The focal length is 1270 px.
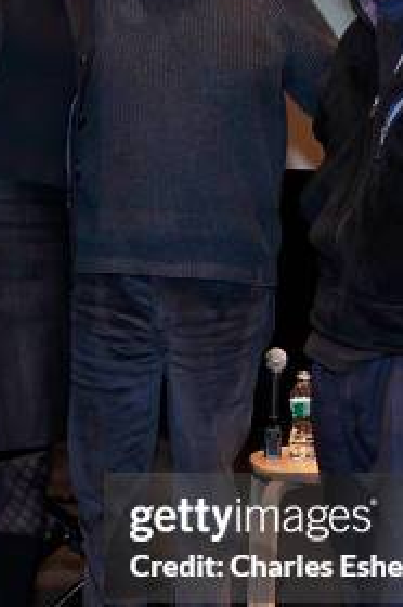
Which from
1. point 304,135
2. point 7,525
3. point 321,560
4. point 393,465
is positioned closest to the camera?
point 393,465

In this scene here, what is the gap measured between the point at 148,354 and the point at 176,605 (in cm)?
49

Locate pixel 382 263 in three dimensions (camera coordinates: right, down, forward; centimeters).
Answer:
(24, -5, 171)

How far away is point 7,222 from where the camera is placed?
196cm

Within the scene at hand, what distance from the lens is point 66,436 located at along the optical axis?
2.22 metres

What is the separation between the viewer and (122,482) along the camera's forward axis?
2220 mm

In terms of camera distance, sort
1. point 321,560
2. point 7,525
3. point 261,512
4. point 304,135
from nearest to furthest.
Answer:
1. point 7,525
2. point 261,512
3. point 321,560
4. point 304,135

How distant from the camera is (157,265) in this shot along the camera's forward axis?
2132 millimetres

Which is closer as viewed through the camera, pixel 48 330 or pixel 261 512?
pixel 48 330

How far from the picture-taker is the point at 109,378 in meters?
2.19

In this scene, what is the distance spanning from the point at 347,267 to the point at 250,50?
0.53m

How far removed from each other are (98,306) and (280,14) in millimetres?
594

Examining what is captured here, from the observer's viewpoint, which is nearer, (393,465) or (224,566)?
(393,465)

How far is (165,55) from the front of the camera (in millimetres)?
2126

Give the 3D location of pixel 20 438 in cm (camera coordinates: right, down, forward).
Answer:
(-28, 21, 199)

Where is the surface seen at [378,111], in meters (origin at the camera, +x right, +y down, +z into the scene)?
(0.24, -0.26, 1.74)

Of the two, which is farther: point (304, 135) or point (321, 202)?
point (304, 135)

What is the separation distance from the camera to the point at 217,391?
7.23ft

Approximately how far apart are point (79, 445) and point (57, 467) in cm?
208

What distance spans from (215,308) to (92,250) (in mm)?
233

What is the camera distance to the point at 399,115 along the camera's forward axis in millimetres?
1687

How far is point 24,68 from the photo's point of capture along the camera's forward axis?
6.41 feet

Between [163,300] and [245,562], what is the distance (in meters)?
0.67
